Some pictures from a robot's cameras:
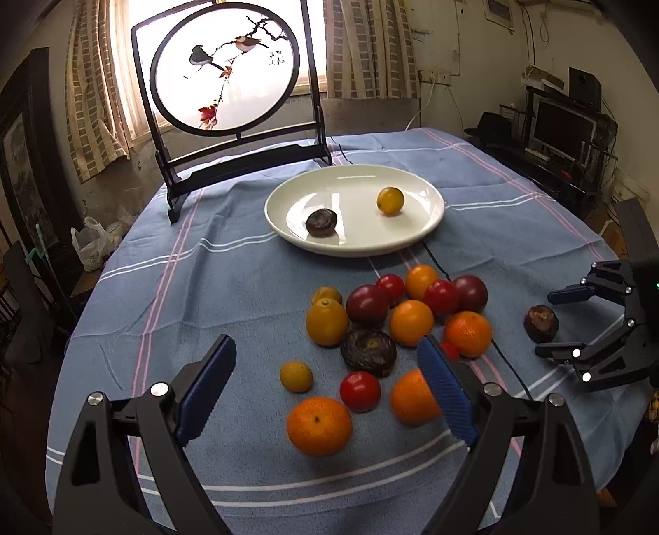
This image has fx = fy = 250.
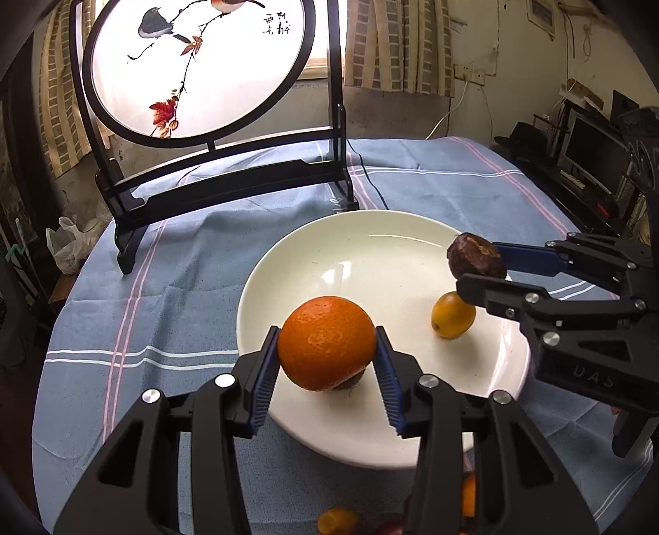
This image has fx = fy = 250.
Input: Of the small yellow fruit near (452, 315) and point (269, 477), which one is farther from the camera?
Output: small yellow fruit near (452, 315)
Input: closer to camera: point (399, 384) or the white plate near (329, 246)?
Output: point (399, 384)
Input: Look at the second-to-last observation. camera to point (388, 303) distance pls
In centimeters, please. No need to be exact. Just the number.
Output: 22
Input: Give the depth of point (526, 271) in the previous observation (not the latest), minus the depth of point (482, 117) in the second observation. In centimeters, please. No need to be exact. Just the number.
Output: -65
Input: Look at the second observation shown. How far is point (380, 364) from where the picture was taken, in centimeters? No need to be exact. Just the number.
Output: 10
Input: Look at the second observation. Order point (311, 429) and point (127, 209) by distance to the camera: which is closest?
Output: point (311, 429)
